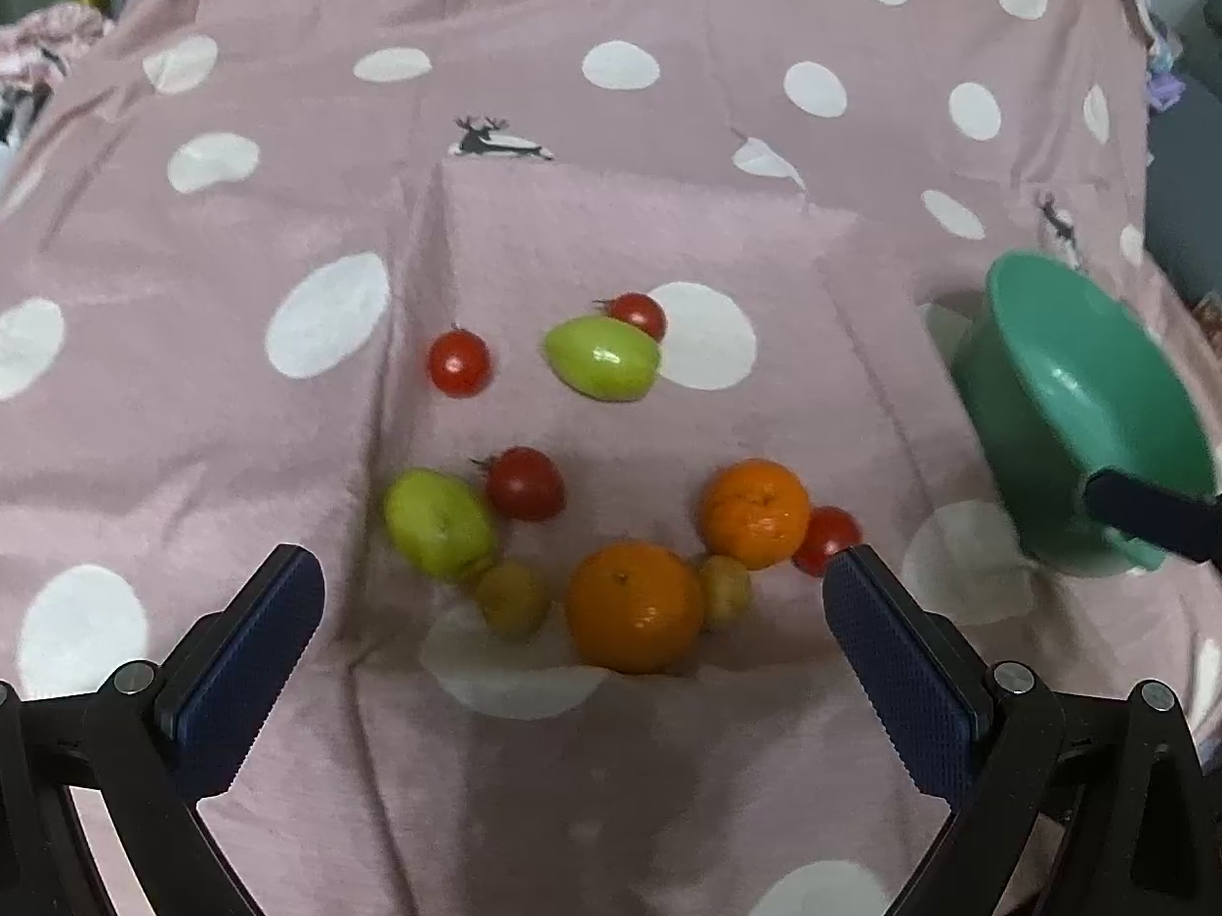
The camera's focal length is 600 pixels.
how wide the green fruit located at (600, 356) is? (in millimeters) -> Looks like 35 millimeters.
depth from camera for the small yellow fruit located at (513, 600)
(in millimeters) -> It's roughly 192 millimeters from the lens.
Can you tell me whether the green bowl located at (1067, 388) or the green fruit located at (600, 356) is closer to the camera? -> That's the green fruit.
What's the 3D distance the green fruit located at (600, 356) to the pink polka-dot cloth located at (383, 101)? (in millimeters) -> Around 304 millimeters, point to point.
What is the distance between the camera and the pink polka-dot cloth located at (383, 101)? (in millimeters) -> Depth: 416 millimeters.
